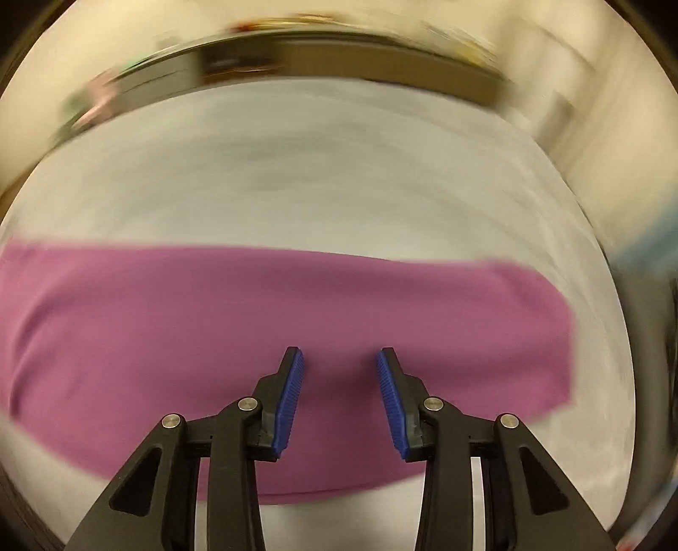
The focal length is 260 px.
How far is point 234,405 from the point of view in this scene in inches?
3.00

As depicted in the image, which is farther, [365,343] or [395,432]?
[365,343]

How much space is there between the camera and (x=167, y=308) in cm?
13.5

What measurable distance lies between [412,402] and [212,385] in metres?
0.100

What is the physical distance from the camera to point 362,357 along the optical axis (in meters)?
0.137

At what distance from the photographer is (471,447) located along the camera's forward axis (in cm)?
6.3

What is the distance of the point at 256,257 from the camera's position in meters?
0.157

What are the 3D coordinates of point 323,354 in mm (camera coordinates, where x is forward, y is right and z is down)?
(136, -8, 34)

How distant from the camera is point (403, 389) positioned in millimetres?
91

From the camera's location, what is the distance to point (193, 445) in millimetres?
63

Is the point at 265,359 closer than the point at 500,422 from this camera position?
No

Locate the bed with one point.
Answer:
(318, 182)

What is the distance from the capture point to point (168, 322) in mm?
131

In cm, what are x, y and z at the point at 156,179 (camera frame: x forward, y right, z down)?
(20.0, -18.4, -11.1)

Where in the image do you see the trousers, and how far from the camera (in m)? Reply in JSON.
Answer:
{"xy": [212, 331], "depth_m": 0.133}

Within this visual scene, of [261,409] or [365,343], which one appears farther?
[365,343]

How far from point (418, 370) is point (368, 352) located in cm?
3.1

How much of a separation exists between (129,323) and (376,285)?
0.160 meters
